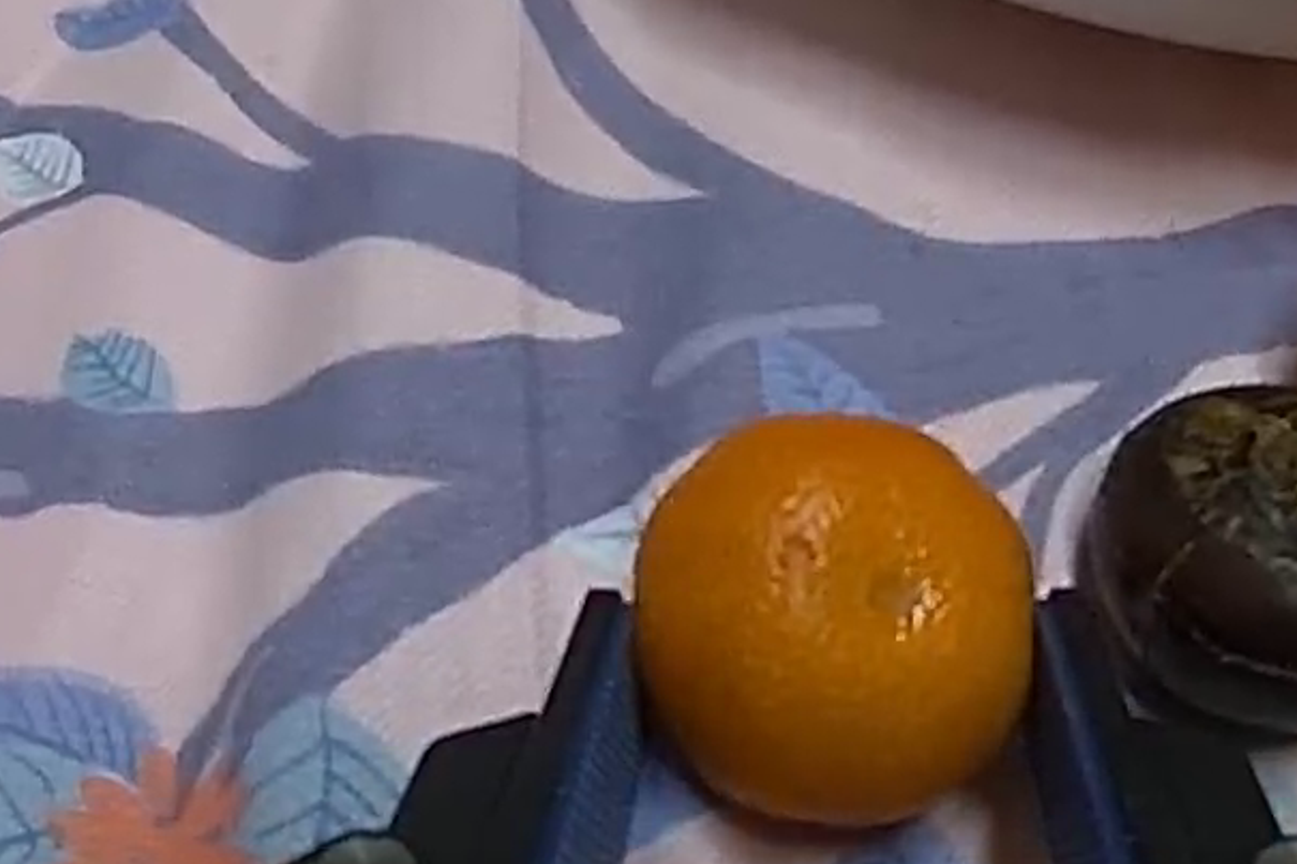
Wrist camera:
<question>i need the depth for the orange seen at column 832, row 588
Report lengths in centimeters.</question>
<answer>I'd say 10.6 cm.</answer>
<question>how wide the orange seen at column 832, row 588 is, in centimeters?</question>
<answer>Around 3.4 cm across.</answer>
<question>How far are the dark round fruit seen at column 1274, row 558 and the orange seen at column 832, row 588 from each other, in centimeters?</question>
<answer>Close to 4.5 cm.</answer>
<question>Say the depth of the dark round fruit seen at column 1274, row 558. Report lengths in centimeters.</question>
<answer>The dark round fruit seen at column 1274, row 558 sits about 12.0 cm away.</answer>
